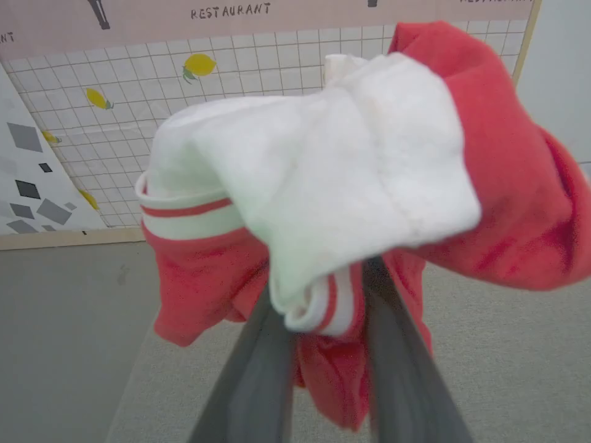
Which of the spot at (487,335) or the spot at (127,247) is the shorter distance from the camera?
A. the spot at (127,247) B. the spot at (487,335)
B. the spot at (487,335)
distance the spot at (476,301) and the spot at (297,67)
A. 144 cm B. 220 cm C. 62 cm D. 95 cm
C. 62 cm
How far are the spot at (487,335) and the spot at (45,373) from each other?
A. 103 cm B. 68 cm
A. 103 cm
For my depth test, please say which of the spot at (500,21) and the spot at (476,301) is the farther object.
A. the spot at (476,301) B. the spot at (500,21)
B. the spot at (500,21)
Compute the depth of the spot at (45,373) in camera coordinates.
A. 38 cm B. 172 cm C. 81 cm D. 18 cm
C. 81 cm
Looking at this photo, what's the depth of the spot at (118,109)?
A. 78 cm B. 55 cm
A. 78 cm
Find the depth of the spot at (297,67).
A. 292 cm B. 144 cm C. 71 cm
C. 71 cm
how far apart the spot at (500,21) and the spot at (127,247)
A. 131 cm B. 193 cm
A. 131 cm
